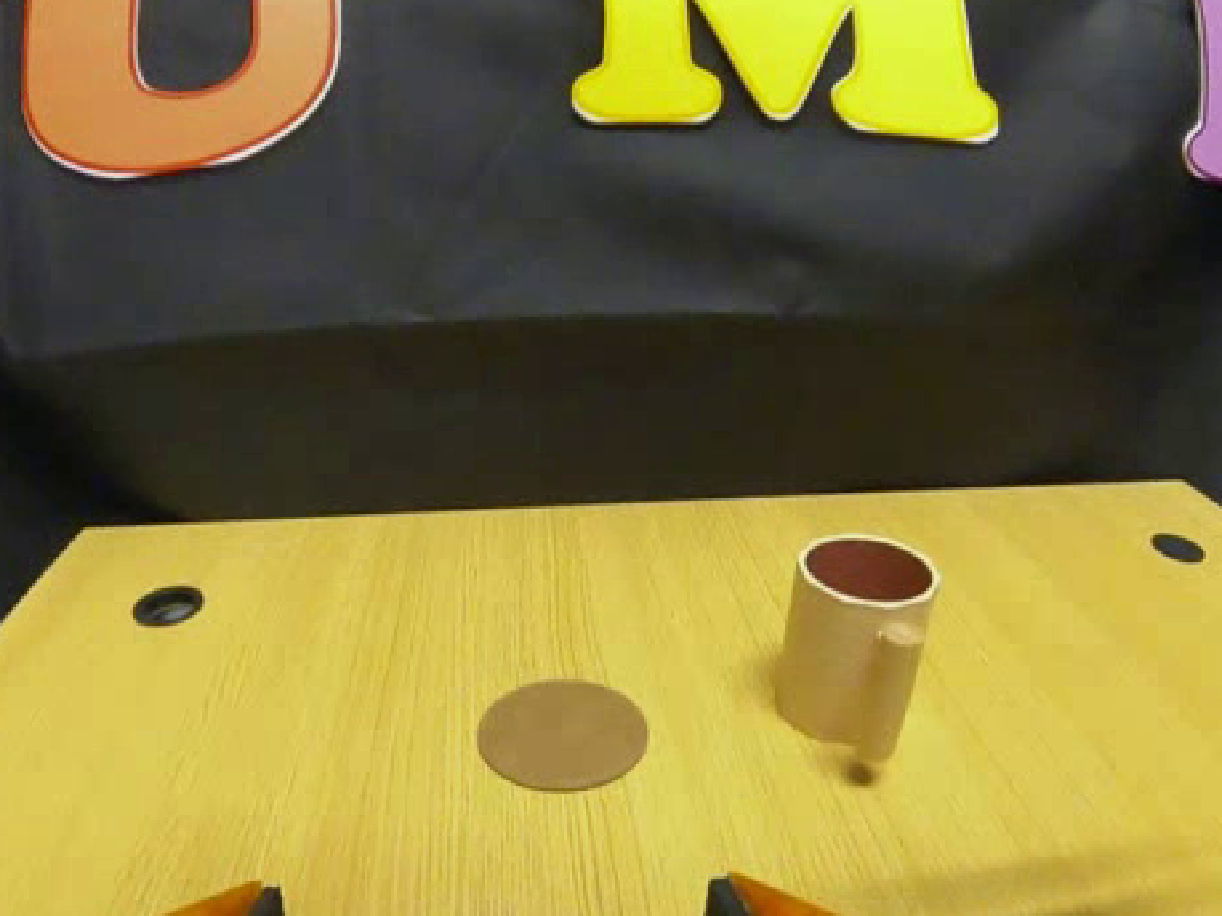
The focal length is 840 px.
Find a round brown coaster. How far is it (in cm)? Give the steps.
Location: (560, 733)
Edge pixels: (477, 734), (648, 734)
Apparent size = 648 - 477 = 171 px
Real size ~ 8.8 cm
Distance from the camera = focal length * real size / apparent size = 840 * 8.8 / 171 = 43.2 cm
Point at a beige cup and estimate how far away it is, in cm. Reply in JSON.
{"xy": [855, 627], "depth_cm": 37.7}
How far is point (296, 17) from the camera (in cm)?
55.2
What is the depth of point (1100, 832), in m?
0.32
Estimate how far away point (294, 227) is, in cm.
62.4
